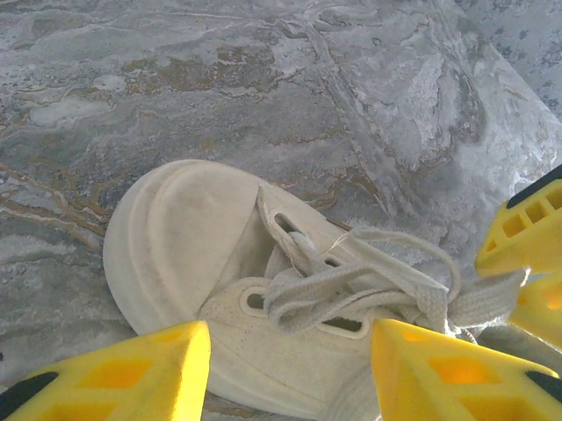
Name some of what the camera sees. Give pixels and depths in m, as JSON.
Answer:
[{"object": "shoe", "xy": [185, 238], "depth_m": 0.145}]

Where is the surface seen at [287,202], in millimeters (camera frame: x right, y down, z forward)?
(1, -4, 167)

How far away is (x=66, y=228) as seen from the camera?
166 mm

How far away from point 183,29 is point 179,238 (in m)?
0.176

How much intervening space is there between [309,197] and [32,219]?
0.158 meters

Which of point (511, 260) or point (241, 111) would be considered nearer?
point (511, 260)

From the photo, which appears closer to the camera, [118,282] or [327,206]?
[118,282]

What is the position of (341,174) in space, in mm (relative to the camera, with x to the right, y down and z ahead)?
(42, -28, 261)

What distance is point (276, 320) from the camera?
14.2cm

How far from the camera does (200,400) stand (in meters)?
0.088

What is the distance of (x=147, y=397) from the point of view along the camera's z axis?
0.057 meters

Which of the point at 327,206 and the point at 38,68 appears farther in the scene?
the point at 327,206

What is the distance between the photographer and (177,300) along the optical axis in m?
0.140

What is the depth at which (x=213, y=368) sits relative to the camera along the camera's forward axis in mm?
143

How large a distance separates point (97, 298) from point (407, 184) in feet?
0.792

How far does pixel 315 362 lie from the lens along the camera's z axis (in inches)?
5.56

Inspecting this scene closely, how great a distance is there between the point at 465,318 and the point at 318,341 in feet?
0.212

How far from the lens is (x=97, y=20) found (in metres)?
0.216
